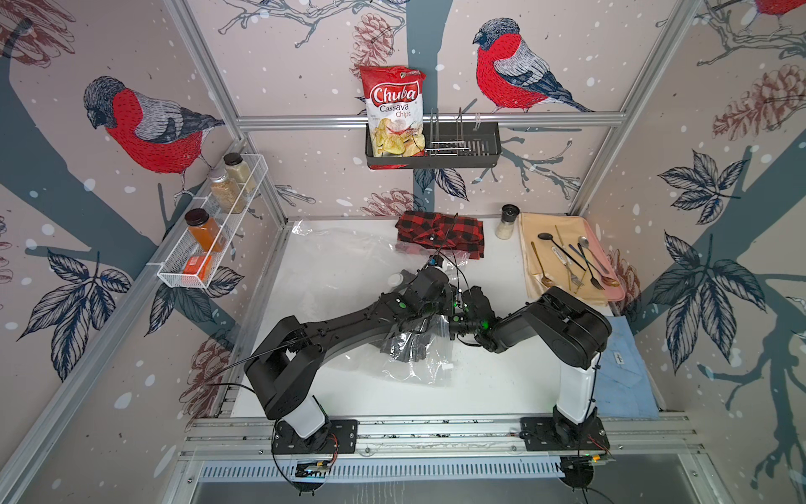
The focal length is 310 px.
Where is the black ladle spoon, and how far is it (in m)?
(545, 236), 1.163 m
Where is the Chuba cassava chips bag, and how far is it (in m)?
(396, 110), 0.827 m
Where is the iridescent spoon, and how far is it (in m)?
(607, 280), 1.019 m
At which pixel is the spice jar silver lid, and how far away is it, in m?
(228, 193), 0.769 m
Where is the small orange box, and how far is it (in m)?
(197, 264), 0.685 m
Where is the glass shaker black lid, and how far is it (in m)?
(506, 228), 1.137 m
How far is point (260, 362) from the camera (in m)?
0.47
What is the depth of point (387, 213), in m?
1.27
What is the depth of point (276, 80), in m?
0.90
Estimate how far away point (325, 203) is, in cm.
123.9
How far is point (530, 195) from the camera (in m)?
1.23
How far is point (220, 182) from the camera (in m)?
0.75
